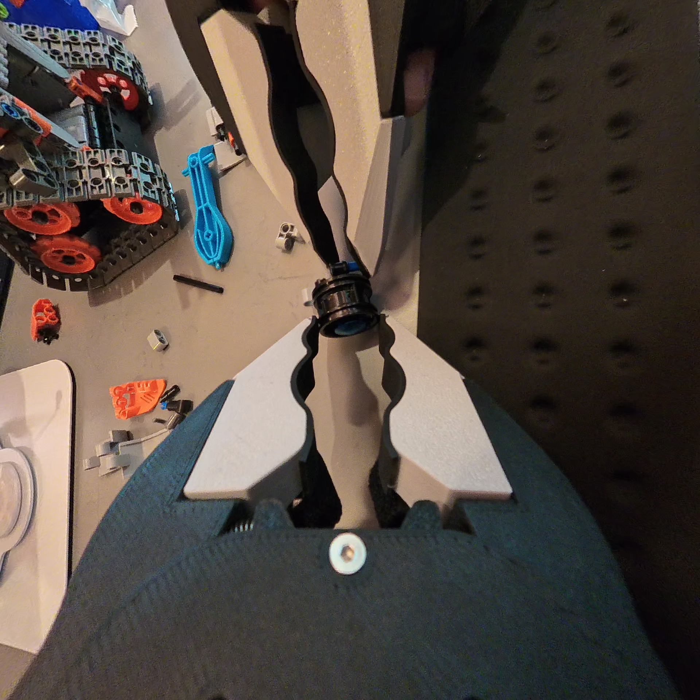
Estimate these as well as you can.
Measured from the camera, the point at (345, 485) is 15 centimeters away.
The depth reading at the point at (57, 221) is 20 centimeters.
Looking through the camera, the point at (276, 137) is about 12 centimeters away.
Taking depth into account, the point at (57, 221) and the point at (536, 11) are 30 centimeters apart.
